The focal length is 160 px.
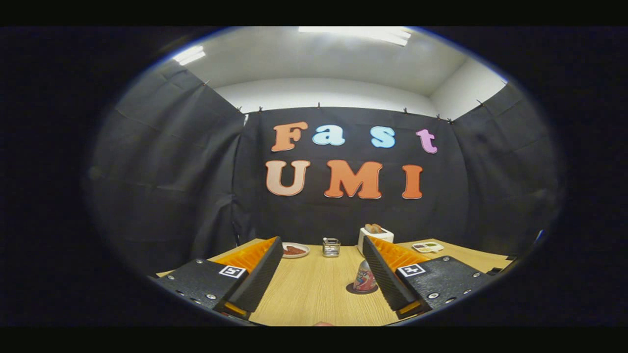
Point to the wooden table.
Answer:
[309,294]

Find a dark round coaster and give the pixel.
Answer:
(353,290)

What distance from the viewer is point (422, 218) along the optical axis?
82.7 centimetres

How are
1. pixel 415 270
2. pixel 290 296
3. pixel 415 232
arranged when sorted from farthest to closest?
pixel 415 232, pixel 290 296, pixel 415 270

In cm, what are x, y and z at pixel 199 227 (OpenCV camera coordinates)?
(-69.0, 29.6, 72.0)

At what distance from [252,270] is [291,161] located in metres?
0.931

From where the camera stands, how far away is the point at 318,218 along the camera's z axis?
903 millimetres

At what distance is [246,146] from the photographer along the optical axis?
1.022m

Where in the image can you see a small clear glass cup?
(331, 247)

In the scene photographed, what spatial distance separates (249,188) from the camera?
98.0 cm

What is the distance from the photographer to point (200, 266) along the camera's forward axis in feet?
0.213

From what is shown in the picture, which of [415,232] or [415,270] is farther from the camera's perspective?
[415,232]

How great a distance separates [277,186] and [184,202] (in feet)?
1.893

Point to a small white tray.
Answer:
(428, 247)

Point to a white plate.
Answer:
(295, 250)

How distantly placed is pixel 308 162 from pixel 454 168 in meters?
1.059

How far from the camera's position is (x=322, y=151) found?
969mm

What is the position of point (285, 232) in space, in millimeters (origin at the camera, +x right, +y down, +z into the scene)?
(-194, 340, 916)

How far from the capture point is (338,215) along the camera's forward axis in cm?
89.2

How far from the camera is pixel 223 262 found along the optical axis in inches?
3.35

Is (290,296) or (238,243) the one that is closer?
(290,296)

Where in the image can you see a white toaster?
(383,236)

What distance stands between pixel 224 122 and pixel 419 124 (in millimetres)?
1391
